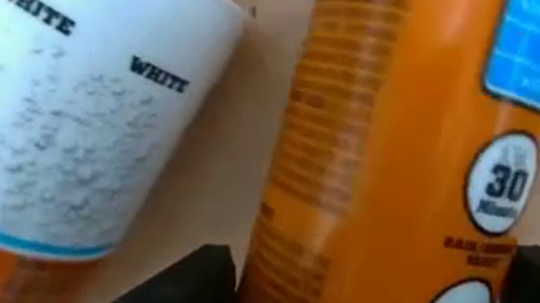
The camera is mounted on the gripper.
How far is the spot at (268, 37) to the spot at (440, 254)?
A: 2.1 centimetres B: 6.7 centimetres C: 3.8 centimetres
B
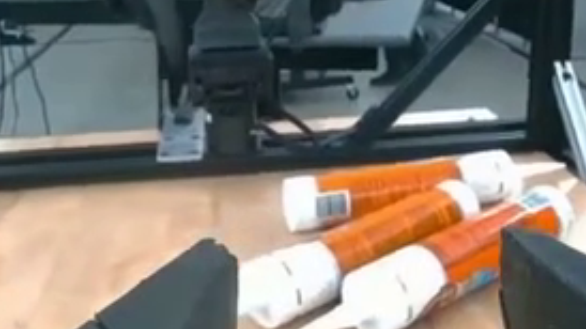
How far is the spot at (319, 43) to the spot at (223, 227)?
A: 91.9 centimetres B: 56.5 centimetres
B
